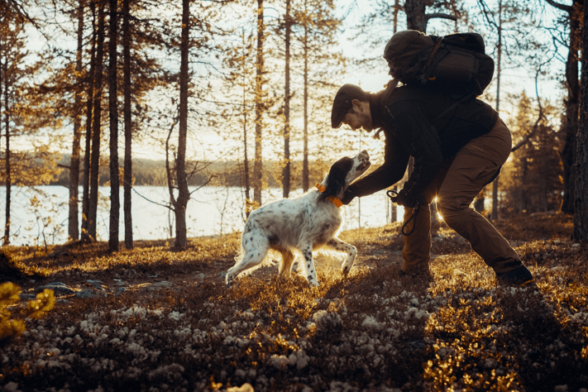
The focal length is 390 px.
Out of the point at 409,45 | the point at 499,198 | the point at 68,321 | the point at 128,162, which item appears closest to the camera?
the point at 68,321

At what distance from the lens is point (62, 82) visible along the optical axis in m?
12.4

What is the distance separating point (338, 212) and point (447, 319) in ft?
8.28

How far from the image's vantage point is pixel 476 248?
168 inches

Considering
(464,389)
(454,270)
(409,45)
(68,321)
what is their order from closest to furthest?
(464,389) < (68,321) < (409,45) < (454,270)

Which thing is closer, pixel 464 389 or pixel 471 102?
pixel 464 389

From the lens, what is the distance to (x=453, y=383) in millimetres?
2431

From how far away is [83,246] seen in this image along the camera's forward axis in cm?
1487

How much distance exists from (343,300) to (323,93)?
18453 mm

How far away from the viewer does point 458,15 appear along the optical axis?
10.7 meters

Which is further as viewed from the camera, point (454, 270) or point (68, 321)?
point (454, 270)

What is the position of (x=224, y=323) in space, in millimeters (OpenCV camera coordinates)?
(-601, 1104, 3407)

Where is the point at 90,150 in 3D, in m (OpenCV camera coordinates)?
(-8.64, -1.95, 16.60)

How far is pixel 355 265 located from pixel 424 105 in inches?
150

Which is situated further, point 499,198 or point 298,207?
point 499,198

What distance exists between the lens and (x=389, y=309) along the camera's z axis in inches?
149

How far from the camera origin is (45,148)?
18560 millimetres

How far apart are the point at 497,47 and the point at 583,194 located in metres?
4.22

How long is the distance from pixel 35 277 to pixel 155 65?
23.5 ft

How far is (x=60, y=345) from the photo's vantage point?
292 centimetres

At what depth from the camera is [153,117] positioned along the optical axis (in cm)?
1222

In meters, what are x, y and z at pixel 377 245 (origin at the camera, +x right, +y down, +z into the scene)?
(2.37, 1.39, 11.19)

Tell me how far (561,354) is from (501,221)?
613 inches
